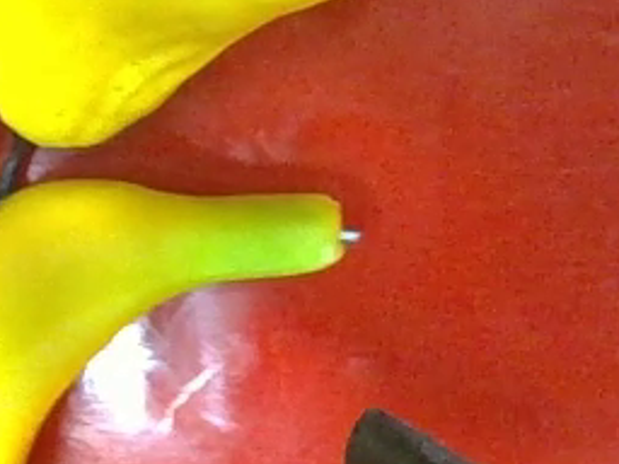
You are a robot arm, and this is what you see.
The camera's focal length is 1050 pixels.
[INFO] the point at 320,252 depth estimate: 17.8 centimetres.
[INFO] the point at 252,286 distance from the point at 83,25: 6.8 centimetres.
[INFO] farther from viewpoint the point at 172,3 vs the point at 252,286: The point at 252,286.
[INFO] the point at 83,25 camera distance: 14.1 centimetres.
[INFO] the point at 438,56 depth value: 18.3 centimetres.
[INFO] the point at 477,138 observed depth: 18.6 centimetres.
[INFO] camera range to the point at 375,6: 18.1 centimetres.
